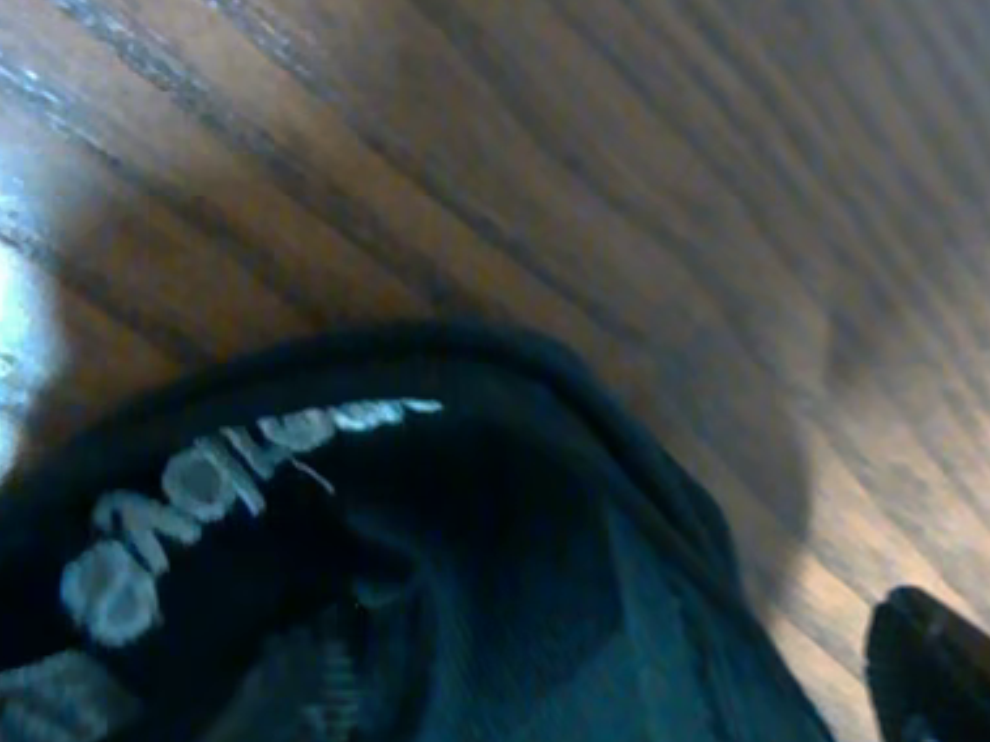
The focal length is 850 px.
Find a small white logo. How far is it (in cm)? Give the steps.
Pixel: (113, 576)
Opposite edges: (66, 606), (337, 405)
Size in pixels = √((337 − 66)² + (606 − 405)²) = 337 px
Actual size ≈ 3.2 cm
Depth = focal length × actual size / size in pixels = 850 × 3.2 / 337 = 8.1 cm
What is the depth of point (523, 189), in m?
0.094
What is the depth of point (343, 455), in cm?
8.9
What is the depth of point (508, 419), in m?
0.094
